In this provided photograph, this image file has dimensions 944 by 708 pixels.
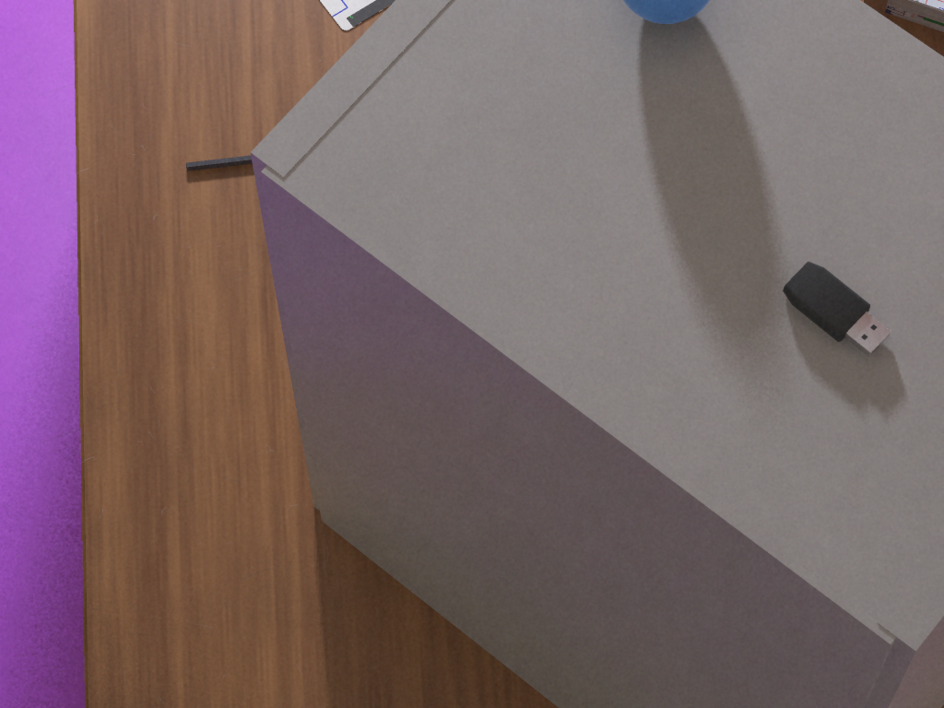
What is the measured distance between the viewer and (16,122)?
243.5 centimetres

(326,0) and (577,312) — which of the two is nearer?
(577,312)

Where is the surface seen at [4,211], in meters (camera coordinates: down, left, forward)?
(-0.125, 0.410, 2.400)

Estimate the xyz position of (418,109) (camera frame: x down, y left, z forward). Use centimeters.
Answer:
(-9.4, 2.1, 105.6)

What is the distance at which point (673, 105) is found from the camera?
105.6 centimetres

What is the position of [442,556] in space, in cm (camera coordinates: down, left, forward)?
(9.6, 1.4, 130.1)

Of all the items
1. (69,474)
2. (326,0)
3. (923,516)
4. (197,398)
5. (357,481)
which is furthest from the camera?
(69,474)

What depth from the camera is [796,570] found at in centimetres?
98.2

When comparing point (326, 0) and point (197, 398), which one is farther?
point (326, 0)

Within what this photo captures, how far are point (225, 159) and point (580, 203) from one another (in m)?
0.48

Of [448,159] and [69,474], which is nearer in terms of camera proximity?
[448,159]

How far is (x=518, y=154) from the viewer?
3.438ft

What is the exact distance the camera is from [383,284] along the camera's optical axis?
1050mm

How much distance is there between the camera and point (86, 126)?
1.50m

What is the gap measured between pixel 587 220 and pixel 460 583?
1.070ft

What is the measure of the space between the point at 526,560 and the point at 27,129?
1.33 m

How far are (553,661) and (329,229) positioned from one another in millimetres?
343

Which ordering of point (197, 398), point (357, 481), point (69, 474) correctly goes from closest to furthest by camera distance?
point (357, 481)
point (197, 398)
point (69, 474)

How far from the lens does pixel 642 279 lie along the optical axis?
1.03 m

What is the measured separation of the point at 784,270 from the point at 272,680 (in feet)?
1.50

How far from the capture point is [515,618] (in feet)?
4.25

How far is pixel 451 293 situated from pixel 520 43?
0.11m

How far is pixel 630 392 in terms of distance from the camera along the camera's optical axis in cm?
100.9
